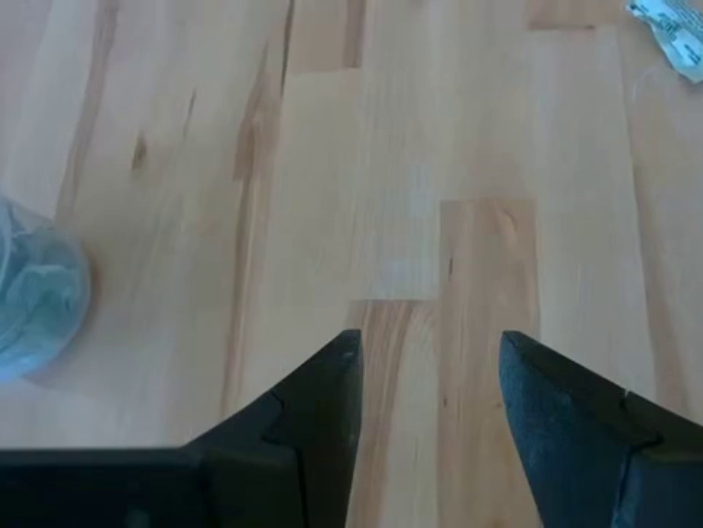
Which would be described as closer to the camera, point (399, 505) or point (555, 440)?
point (555, 440)

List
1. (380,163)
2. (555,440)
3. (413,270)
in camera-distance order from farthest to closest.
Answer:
(380,163), (413,270), (555,440)

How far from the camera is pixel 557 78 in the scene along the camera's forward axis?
227 mm

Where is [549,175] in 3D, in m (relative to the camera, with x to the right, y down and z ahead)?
(0.092, -0.041, 0.214)

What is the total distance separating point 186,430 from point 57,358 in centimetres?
8.5

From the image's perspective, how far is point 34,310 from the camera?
0.738ft

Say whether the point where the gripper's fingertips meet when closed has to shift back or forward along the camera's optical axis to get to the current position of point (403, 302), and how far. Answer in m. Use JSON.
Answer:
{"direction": "forward", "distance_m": 0.107}

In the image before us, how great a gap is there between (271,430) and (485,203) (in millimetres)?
179

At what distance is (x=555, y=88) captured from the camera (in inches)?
8.86

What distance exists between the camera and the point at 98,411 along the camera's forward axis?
24.0cm

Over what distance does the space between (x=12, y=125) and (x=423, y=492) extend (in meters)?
0.323

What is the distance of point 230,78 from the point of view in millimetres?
278

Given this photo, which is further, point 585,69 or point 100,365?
point 100,365

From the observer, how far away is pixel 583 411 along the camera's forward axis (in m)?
0.066

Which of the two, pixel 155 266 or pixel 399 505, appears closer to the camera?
pixel 399 505

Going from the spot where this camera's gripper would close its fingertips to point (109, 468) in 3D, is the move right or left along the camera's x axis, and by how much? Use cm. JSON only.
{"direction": "left", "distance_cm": 3.7}

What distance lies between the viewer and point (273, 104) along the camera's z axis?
0.266 m

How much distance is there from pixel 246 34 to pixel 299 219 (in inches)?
4.98

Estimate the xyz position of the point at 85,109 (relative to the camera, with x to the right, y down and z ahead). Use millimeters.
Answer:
(-161, -94, 300)

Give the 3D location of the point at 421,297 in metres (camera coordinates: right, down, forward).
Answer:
(0.032, 0.015, 0.214)

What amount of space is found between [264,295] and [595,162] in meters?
0.168

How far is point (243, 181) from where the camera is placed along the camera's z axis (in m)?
0.256

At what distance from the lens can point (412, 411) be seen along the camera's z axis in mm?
201

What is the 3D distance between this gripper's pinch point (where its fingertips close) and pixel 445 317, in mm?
103

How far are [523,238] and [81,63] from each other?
29.2 centimetres

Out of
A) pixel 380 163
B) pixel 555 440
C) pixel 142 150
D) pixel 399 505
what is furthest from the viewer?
pixel 142 150

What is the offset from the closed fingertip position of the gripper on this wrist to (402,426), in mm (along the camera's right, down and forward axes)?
(3, 49, 92)
